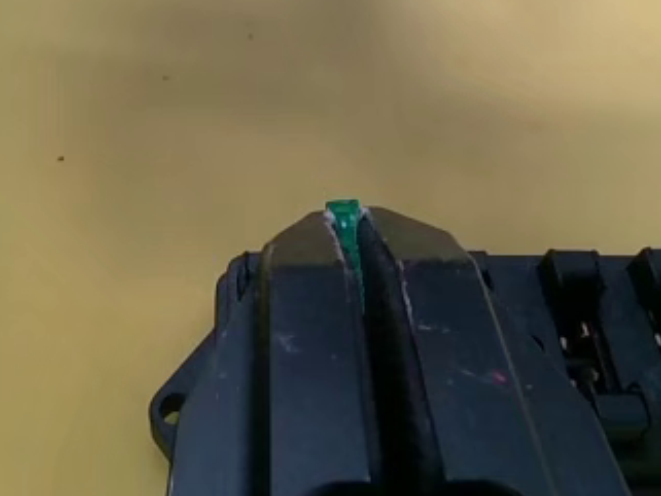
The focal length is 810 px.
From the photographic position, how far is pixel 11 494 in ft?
0.429

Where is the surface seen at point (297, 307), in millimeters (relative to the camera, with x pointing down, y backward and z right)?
(5, -73, -3)

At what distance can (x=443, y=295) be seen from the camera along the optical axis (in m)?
0.075

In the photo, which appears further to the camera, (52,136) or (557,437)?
(52,136)

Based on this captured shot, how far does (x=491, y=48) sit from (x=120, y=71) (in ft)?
0.309

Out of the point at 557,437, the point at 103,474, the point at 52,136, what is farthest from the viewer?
the point at 52,136

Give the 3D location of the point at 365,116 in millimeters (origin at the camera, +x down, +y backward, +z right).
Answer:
(-31, -189, 8)

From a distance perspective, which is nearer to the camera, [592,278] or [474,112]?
[592,278]

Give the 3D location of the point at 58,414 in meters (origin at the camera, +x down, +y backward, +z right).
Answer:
(0.028, -0.139, -0.046)

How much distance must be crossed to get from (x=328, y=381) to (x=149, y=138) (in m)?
0.123

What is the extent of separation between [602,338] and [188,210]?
0.083m

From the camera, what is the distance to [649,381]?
0.130 m

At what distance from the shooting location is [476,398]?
6.6 cm

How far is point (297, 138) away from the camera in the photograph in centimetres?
18.2

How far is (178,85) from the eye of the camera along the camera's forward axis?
0.188m

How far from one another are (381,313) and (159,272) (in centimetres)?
8.7

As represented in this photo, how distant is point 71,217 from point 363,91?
7.5 centimetres

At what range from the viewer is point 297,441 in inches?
2.45

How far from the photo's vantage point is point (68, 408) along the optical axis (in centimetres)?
14.0

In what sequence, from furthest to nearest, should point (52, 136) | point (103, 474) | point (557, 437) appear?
point (52, 136) → point (103, 474) → point (557, 437)

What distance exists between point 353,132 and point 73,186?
0.208 ft

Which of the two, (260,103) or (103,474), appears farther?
(260,103)

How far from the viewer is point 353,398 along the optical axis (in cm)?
6.5
